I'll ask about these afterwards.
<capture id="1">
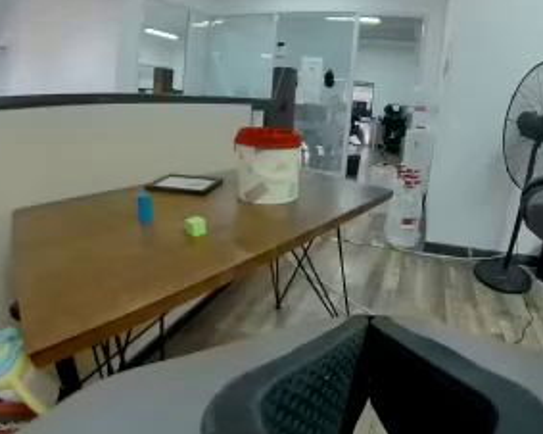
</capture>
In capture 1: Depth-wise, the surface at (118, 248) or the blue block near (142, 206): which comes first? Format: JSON {"value": "surface at (118, 248)"}
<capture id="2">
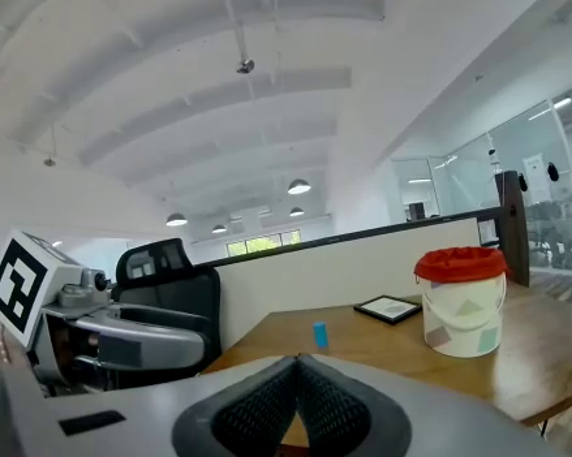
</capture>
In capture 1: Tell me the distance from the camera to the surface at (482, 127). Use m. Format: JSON {"value_m": 1.48}
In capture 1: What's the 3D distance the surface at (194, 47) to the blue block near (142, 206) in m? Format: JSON {"value_m": 4.56}
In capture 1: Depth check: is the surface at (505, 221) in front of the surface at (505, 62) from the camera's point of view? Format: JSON {"value": false}
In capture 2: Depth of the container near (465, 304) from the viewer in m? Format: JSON {"value_m": 0.25}
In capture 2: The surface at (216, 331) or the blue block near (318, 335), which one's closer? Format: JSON {"value": "blue block near (318, 335)"}
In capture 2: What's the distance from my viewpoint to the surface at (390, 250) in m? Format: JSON {"value_m": 0.86}
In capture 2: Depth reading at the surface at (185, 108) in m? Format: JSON {"value_m": 3.08}
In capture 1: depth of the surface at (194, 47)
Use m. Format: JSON {"value_m": 4.30}
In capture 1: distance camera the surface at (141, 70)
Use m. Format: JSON {"value_m": 3.68}
